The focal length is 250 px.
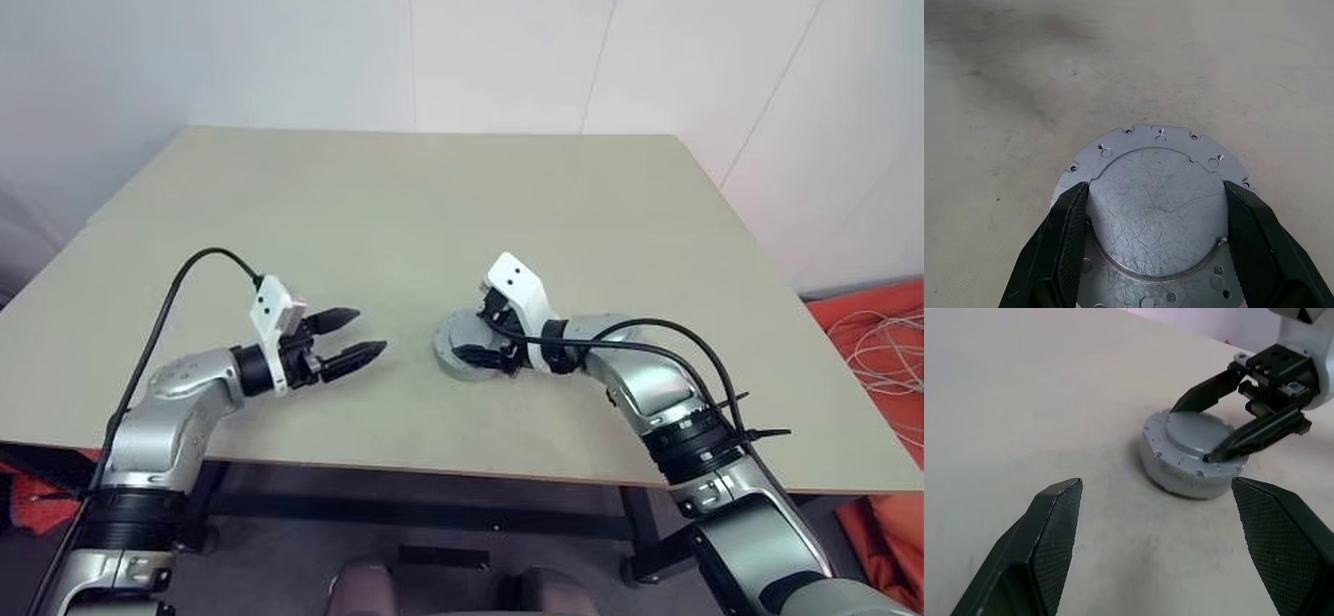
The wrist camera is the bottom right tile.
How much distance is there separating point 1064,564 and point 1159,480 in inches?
5.16

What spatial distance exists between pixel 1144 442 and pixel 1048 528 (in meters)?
0.151

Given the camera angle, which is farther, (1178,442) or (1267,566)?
(1178,442)

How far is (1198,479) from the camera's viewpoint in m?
0.182

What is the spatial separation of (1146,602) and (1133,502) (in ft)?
0.258

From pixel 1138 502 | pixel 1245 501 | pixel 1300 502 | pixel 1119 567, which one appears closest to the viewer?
pixel 1300 502

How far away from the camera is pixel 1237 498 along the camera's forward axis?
0.100 metres

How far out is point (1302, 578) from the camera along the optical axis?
0.062 metres

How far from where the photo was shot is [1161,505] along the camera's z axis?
0.686ft

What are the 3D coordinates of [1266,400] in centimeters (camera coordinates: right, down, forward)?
(10.6, -5.1, 19.4)

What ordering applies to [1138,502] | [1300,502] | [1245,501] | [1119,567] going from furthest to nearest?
1. [1138,502]
2. [1119,567]
3. [1245,501]
4. [1300,502]

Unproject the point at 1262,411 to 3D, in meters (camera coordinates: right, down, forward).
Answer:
(0.104, -0.042, 0.196)

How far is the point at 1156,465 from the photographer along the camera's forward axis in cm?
19.5

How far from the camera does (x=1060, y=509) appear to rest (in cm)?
7.5

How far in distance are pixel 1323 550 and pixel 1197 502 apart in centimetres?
16.0

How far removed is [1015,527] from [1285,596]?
0.075m

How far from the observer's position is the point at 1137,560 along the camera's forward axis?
170 millimetres

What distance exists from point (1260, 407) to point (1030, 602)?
0.668 ft

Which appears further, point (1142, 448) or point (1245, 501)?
point (1142, 448)

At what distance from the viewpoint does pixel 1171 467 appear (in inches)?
7.32

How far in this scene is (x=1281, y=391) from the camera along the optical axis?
17.4cm

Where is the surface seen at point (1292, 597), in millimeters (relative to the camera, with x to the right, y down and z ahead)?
(42, 34, 65)
